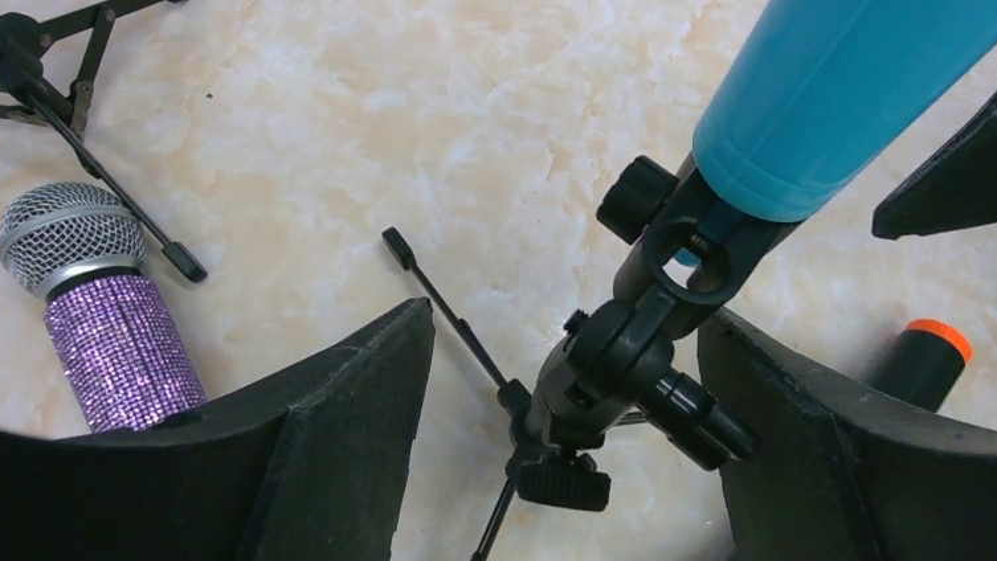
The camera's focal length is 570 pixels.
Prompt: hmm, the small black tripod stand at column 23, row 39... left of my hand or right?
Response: left

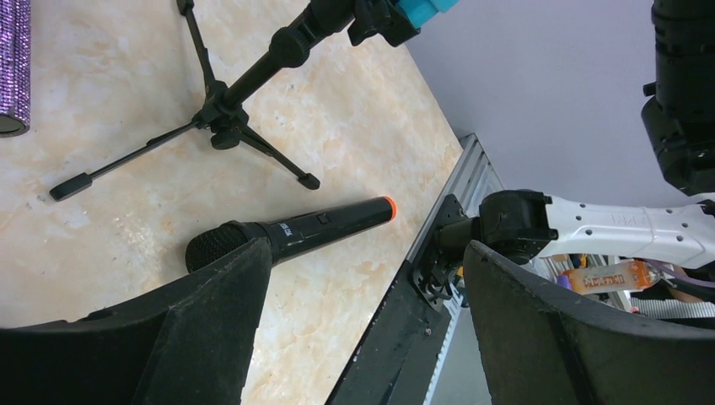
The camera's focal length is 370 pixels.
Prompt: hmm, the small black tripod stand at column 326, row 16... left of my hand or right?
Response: left

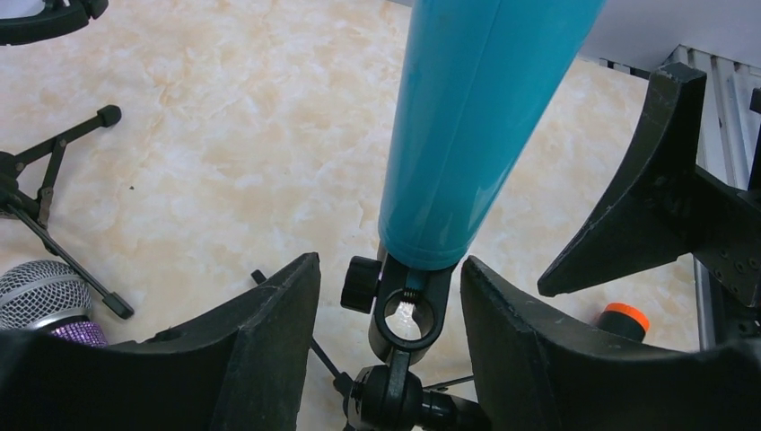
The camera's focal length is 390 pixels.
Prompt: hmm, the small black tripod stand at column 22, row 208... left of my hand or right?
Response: left

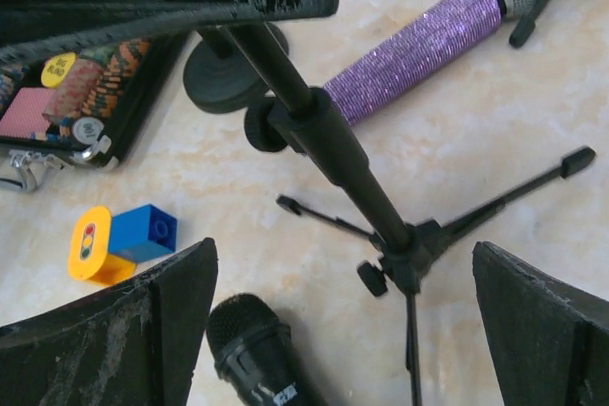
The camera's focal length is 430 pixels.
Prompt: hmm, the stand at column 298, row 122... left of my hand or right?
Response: left

